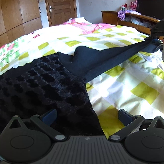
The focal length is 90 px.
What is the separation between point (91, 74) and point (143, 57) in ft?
0.72

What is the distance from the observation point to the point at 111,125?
0.13 meters

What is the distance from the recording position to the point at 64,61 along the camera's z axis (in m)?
0.26

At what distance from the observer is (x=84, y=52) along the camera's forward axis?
0.26 meters

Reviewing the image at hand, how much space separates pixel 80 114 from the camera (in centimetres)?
15.0

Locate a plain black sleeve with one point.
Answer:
[111, 56]

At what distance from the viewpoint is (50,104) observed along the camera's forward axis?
0.18m

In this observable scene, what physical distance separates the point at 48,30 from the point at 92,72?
48.6cm

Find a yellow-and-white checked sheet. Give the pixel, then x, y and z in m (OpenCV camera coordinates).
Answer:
(137, 78), at (0.134, -0.010, 0.202)

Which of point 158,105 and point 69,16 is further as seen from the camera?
point 69,16

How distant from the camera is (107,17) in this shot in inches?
46.47

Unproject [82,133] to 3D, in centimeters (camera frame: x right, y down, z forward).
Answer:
(0.0, 7.4, 12.1)

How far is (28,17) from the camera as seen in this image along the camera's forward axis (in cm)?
142.9

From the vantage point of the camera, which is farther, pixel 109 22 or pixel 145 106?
pixel 109 22

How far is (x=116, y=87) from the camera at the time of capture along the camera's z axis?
192 mm

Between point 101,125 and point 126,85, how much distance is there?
0.11 meters

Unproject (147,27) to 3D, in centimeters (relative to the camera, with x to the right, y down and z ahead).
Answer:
(75.7, -66.5, 76.4)

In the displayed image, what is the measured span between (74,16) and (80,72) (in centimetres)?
301.2

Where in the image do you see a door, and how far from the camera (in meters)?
(61, 11), 2.125 meters

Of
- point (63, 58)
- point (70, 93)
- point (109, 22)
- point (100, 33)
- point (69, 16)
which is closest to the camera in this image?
point (70, 93)
